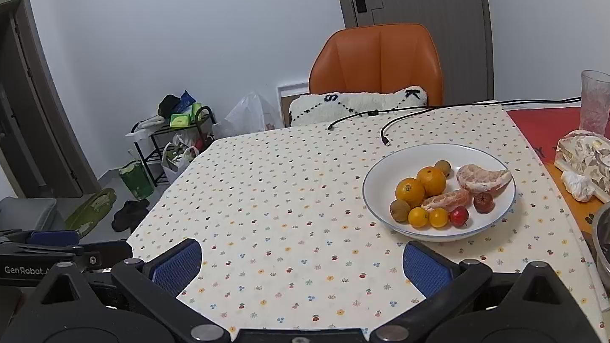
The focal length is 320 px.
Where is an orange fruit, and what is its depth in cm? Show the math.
Location: (409, 189)
Edges: (398, 184), (423, 199)
Size in the image = √((423 - 398)² + (199 - 184)²) = 29 px
Actual size ≈ 3.8 cm
Depth = focal length × actual size / size in the image = 320 × 3.8 / 29 = 41.9 cm
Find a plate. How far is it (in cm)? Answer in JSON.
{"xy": [405, 163], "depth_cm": 45.8}
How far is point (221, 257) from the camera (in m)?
0.411
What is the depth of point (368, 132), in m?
0.639
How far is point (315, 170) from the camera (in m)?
0.554
